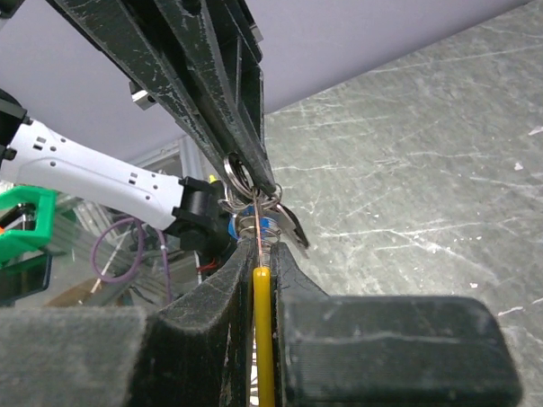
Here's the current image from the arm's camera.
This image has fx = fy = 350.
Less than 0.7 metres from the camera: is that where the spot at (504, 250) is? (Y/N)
Y

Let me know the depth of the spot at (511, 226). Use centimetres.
It's 47.9 centimetres away.

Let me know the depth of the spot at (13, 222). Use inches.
The depth is 28.4 inches.

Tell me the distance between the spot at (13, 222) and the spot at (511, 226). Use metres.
About 0.889 metres, straight-line.

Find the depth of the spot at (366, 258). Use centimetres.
It's about 52.0 centimetres away.

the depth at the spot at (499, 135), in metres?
It's about 0.555 metres away.

